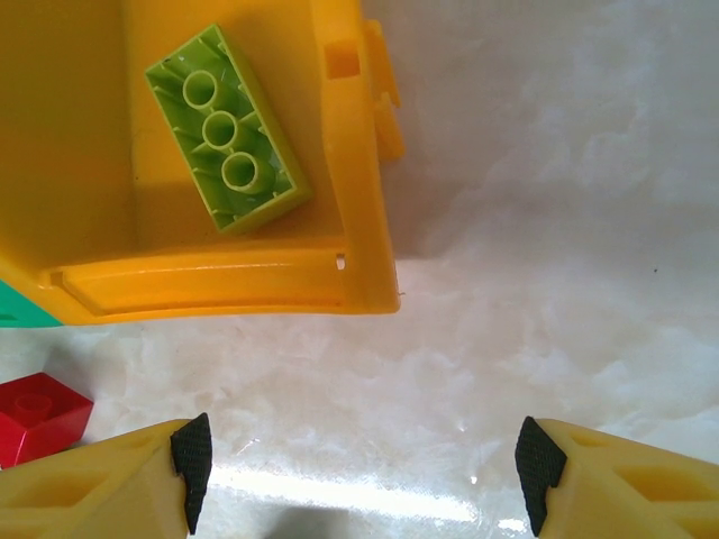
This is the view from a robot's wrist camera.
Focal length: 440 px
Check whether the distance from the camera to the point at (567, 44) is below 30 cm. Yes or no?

yes

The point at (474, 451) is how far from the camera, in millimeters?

160 mm from the camera.

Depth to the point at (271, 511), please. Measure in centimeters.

Looks like 18.0 cm.

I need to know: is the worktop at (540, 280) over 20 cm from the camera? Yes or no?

no

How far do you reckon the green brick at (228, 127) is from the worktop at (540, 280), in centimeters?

I'd say 12.1 cm.

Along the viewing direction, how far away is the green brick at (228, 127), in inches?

6.1 in or so.

